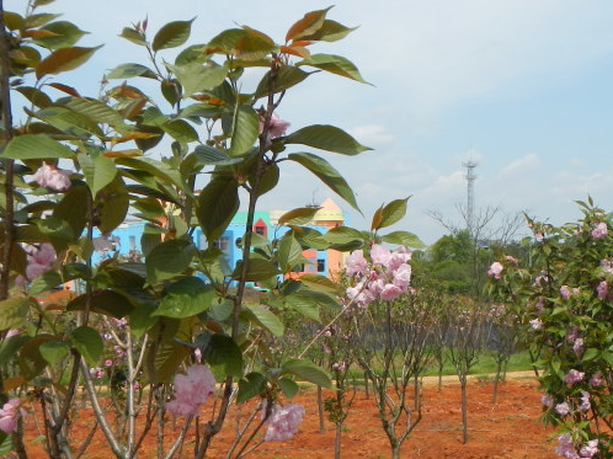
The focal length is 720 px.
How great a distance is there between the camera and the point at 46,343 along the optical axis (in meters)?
1.21

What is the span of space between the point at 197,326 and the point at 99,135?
1.28 feet

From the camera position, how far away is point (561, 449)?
125 inches

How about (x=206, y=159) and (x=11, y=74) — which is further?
(x=11, y=74)

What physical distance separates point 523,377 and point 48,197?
23.3 m

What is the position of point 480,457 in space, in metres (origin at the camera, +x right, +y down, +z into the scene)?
(2.69, 3.54, 10.63)

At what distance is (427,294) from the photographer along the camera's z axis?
1093 centimetres

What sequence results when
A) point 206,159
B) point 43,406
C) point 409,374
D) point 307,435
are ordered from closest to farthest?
point 206,159 → point 43,406 → point 409,374 → point 307,435

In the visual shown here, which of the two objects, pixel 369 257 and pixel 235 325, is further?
pixel 369 257

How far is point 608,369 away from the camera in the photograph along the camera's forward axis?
321 cm

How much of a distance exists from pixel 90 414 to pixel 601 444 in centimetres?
1202

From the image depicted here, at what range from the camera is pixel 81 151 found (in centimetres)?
113

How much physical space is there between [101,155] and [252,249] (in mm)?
427

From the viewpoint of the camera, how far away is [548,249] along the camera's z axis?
12.1 feet

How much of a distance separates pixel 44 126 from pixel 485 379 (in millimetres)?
20905

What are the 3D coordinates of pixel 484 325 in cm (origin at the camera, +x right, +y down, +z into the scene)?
(543, 293, 2120)

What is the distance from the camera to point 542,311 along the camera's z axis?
3475 mm

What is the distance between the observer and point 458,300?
1551 cm

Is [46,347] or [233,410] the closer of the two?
[46,347]

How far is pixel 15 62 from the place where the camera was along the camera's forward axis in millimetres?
1434

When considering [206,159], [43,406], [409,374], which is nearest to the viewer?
[206,159]

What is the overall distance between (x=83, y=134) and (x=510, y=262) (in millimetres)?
3079

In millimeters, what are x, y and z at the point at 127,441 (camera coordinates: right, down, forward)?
(-421, 510, 1768)
